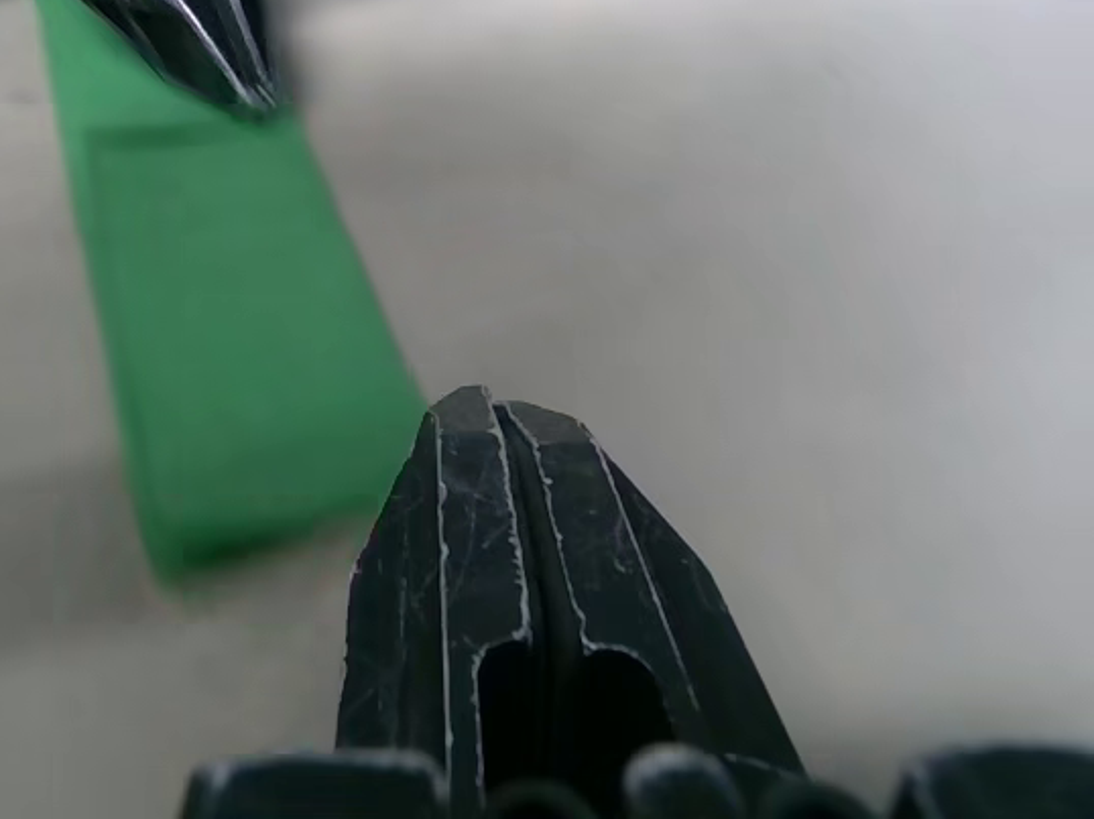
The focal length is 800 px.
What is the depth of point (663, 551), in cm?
6.7
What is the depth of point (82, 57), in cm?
14.4
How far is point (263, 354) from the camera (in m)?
0.11
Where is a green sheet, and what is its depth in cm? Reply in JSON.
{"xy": [265, 391], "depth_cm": 10.4}
